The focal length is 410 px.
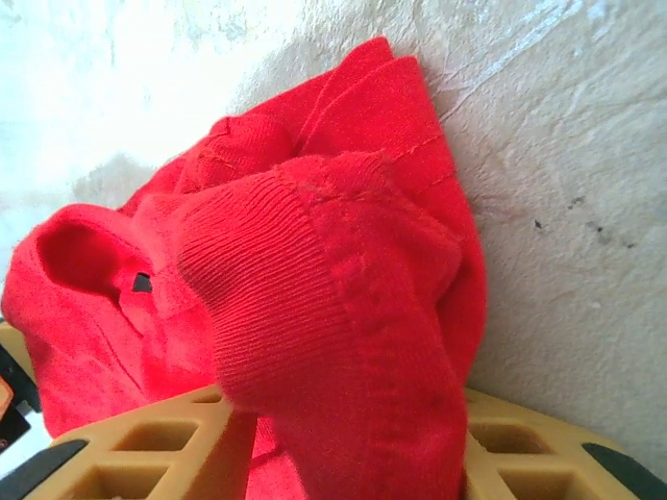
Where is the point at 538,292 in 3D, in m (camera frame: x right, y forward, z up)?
(0.035, 0.069, -0.008)

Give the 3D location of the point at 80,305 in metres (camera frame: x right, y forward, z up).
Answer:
(-0.107, 0.175, -0.025)

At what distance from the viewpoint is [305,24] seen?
0.288ft

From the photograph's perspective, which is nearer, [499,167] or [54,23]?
[499,167]

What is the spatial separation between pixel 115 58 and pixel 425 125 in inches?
5.36

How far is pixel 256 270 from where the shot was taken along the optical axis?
0.198 feet

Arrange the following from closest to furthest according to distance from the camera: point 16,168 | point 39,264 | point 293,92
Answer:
point 293,92, point 39,264, point 16,168

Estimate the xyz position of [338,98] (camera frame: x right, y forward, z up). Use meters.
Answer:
(0.001, 0.077, 0.028)

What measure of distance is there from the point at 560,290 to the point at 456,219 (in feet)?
0.066

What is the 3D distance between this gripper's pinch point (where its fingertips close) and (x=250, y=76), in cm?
8.1

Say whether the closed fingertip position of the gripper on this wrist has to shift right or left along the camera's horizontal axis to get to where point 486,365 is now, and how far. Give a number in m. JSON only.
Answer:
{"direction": "right", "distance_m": 0.029}

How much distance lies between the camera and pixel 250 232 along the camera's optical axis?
61 mm

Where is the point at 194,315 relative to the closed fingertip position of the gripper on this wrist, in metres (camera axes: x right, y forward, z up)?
(-0.034, 0.006, 0.017)

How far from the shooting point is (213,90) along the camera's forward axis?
11.6cm

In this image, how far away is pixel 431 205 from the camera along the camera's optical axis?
0.069 metres

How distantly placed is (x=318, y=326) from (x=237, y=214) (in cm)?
2.1

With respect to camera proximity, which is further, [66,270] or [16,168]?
[16,168]

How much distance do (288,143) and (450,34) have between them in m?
0.037

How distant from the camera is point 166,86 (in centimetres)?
13.2

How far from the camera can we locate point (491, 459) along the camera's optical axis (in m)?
0.060

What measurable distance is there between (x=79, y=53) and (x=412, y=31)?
16.2 centimetres

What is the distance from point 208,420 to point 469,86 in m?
0.072

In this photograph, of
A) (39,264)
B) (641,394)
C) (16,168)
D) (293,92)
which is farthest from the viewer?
(16,168)

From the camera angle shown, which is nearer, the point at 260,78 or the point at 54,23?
the point at 260,78

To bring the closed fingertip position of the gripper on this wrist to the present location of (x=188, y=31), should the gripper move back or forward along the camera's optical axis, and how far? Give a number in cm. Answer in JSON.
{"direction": "forward", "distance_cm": 2.3}

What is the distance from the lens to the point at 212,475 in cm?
6.3

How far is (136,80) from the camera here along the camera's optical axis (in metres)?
0.144
